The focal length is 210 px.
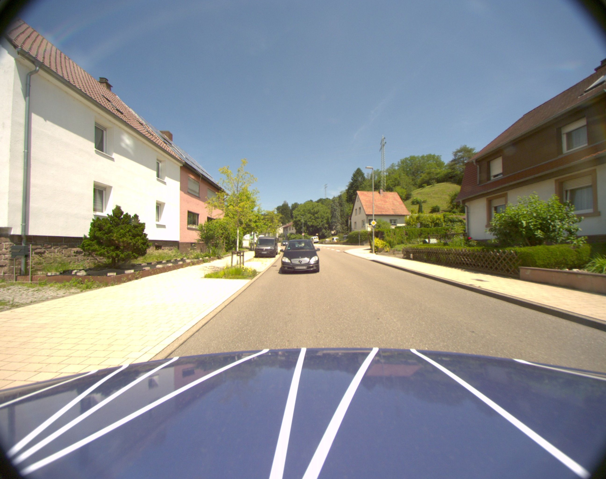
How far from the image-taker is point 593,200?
8102mm

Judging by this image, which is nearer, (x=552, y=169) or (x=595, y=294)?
(x=595, y=294)

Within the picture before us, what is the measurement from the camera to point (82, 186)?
8.49 m

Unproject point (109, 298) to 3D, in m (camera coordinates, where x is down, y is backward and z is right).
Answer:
(1.54, -5.77, -5.28)

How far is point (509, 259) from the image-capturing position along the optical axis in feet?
22.8

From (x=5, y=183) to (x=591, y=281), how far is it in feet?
52.0

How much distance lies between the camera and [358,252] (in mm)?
21959

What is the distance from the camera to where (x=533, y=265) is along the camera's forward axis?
637 centimetres

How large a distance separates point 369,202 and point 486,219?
30.4 metres

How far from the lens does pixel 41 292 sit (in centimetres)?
616

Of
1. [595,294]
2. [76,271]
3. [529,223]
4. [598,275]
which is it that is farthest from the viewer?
[76,271]

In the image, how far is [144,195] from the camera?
1184 centimetres

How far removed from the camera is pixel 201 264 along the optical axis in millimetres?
12511

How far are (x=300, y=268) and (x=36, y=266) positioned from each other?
9.23 metres

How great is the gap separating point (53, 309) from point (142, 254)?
4.44m

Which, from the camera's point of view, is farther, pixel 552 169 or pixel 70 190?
pixel 552 169

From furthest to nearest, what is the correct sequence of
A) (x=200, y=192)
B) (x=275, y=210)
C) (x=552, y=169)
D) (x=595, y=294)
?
(x=275, y=210) > (x=200, y=192) > (x=552, y=169) > (x=595, y=294)

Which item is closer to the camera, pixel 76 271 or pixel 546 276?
pixel 546 276

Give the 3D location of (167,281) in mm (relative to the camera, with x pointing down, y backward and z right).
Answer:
(1497, -7948, -5098)

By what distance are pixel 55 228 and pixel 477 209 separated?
21.0 metres

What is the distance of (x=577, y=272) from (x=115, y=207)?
17777 millimetres

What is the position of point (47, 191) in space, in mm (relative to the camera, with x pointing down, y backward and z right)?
(-1740, -7329, -8853)

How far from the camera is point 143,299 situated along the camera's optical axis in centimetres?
578
